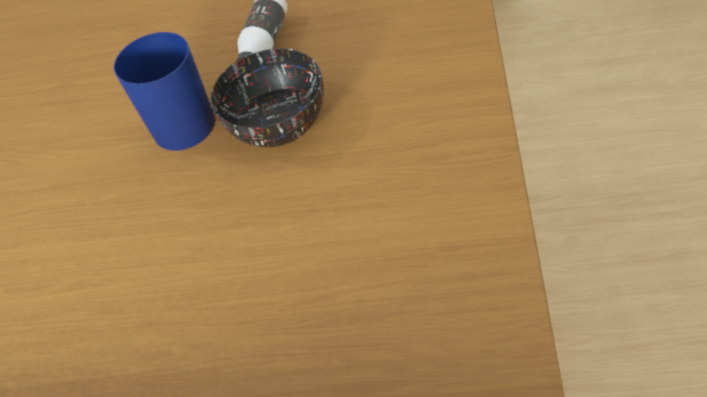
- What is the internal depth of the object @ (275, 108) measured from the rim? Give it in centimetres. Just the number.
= 5.4
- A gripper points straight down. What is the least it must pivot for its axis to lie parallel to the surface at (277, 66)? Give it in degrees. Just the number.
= 16
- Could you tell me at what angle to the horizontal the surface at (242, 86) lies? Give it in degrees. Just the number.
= 67
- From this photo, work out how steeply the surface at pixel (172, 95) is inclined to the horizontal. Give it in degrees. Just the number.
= 88
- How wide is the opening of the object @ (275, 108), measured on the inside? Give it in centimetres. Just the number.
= 13.7
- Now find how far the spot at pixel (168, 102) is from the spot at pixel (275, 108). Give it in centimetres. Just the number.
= 14.5
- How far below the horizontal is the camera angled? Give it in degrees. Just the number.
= 50
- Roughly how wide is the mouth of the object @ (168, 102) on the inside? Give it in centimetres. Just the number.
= 9.0
